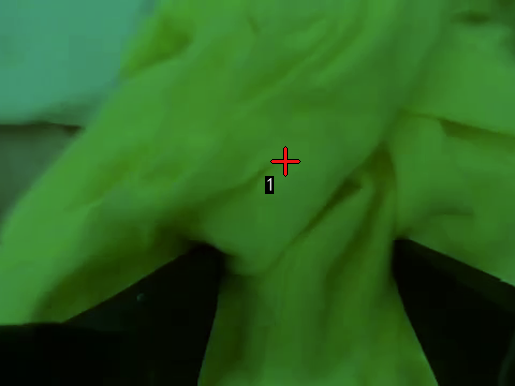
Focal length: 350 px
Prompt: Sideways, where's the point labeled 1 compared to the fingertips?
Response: 0.009 m to the left

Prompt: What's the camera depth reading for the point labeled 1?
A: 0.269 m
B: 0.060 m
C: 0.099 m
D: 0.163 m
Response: C: 0.099 m

